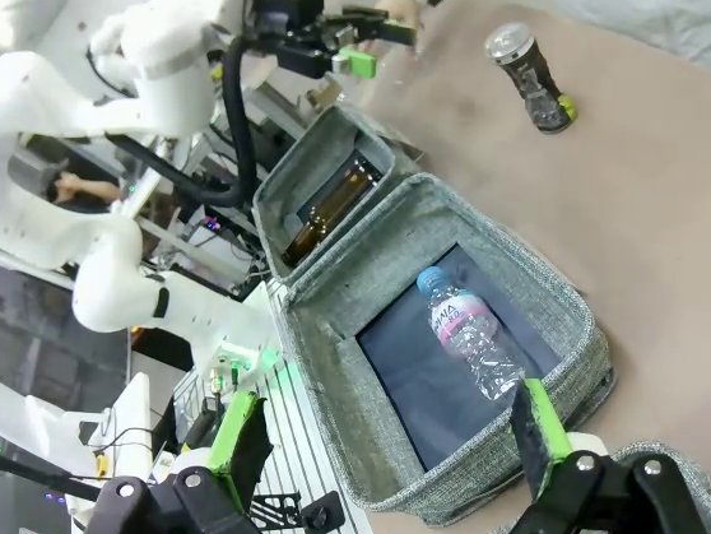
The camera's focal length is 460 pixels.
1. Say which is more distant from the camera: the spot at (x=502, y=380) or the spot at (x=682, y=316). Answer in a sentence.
Of the spot at (x=502, y=380) and the spot at (x=682, y=316), the camera is farther from the spot at (x=502, y=380).
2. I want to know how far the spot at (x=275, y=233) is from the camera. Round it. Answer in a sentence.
The camera sees the spot at (x=275, y=233) at a depth of 73 centimeters.
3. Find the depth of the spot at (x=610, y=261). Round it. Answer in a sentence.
Along the camera's viewing axis, the spot at (x=610, y=261) is 38 centimeters out.
